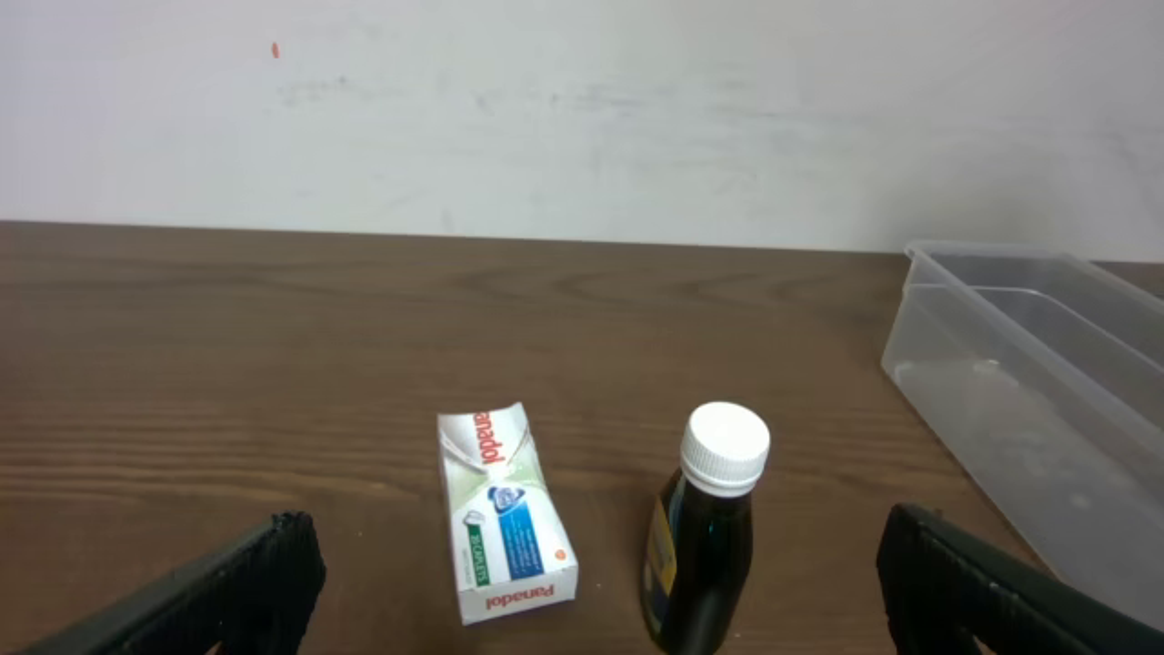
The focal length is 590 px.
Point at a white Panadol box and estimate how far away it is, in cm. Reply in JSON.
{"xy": [515, 564], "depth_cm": 24.8}
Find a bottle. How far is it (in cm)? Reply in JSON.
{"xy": [697, 563], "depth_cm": 22.1}
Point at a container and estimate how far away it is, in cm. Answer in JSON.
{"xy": [1024, 361], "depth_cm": 31.3}
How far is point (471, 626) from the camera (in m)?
0.255
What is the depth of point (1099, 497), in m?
0.276
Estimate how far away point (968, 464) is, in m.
0.359
